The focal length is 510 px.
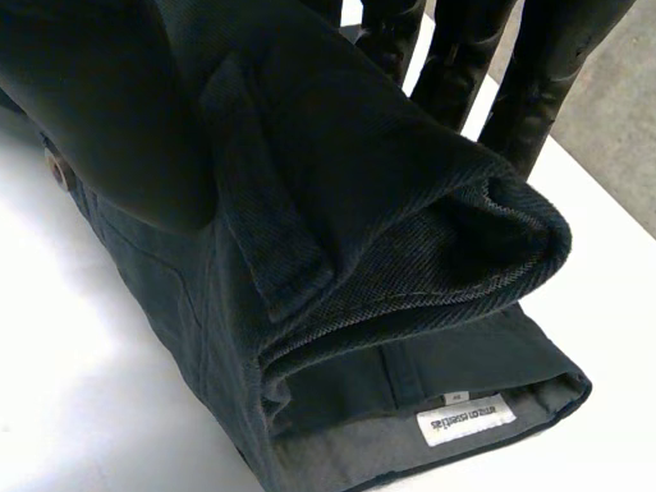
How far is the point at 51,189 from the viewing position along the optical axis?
1.344 feet

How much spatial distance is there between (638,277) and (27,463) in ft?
1.940

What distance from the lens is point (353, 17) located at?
2.382ft

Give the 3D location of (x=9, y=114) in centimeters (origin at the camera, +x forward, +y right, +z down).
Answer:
(43.5, -28.1, -11.7)

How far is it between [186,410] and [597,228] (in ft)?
1.621

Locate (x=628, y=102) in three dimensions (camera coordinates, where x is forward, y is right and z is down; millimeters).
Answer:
(653, 388, -185)

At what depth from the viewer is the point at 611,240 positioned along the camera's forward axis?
1.910 ft

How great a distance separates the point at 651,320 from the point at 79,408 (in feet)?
1.739

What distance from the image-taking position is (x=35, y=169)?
41.6 cm

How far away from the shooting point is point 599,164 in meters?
0.690

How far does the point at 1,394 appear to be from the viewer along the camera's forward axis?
0.324m

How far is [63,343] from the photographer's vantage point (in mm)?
353

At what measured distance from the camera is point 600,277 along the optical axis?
20.56 inches

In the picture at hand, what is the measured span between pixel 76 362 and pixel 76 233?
0.350ft

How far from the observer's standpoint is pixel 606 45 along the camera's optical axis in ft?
2.160

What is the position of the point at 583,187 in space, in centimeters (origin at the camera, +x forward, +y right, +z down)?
(65.3, 32.9, -7.6)

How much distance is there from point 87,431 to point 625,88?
2.335ft
